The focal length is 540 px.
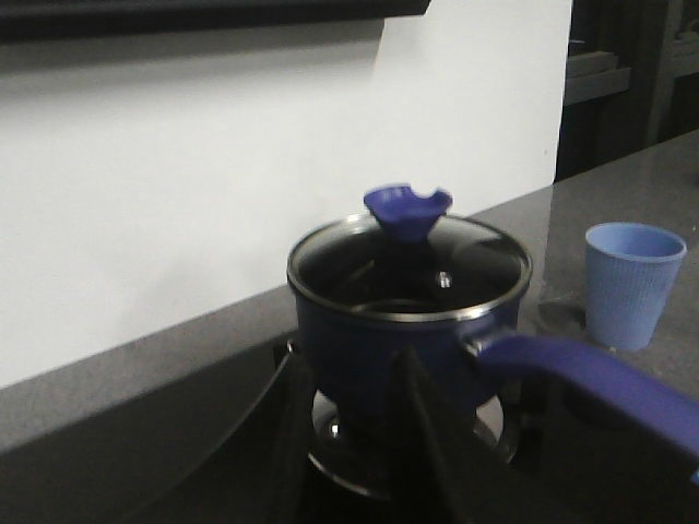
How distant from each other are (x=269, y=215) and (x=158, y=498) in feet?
1.739

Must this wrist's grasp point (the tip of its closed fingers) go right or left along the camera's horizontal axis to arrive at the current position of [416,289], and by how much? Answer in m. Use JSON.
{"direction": "right", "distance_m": 0.046}

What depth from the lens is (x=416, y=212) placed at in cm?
35.8

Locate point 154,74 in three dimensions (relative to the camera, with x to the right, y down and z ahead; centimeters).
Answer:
(-16.7, -14.2, 46.4)

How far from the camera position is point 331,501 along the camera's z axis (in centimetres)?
36.8

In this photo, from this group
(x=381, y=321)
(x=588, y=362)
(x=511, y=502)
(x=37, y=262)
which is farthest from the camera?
(x=37, y=262)

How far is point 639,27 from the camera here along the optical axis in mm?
1512

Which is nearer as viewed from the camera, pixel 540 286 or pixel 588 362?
pixel 588 362

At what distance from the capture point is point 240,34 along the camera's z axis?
1.636 ft

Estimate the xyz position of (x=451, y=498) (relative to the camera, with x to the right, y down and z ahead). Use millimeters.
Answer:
(12, 31, 65)

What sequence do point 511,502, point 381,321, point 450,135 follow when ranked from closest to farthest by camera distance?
point 511,502 → point 381,321 → point 450,135

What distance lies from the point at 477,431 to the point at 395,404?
324mm

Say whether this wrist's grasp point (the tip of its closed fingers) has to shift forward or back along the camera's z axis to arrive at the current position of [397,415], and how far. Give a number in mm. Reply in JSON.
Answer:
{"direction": "back", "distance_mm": 26}

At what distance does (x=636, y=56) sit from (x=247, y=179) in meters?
1.426

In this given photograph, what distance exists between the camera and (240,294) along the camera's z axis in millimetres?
604

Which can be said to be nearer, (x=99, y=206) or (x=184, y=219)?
(x=99, y=206)

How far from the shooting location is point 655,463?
399 millimetres

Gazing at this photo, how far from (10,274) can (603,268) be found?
0.512 meters

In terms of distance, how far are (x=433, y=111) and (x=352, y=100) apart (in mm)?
133

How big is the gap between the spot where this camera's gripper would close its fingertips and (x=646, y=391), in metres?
0.190

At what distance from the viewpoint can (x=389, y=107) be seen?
2.088 feet

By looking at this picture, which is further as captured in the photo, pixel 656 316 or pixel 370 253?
pixel 656 316

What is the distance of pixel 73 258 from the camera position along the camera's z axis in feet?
1.565

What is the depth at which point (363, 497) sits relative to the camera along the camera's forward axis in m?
0.363

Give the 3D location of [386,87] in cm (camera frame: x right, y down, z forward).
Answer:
(4.1, -17.6, 62.3)

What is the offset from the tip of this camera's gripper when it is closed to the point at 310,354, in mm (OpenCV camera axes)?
(-26, 43, 244)

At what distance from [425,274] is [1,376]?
0.388m
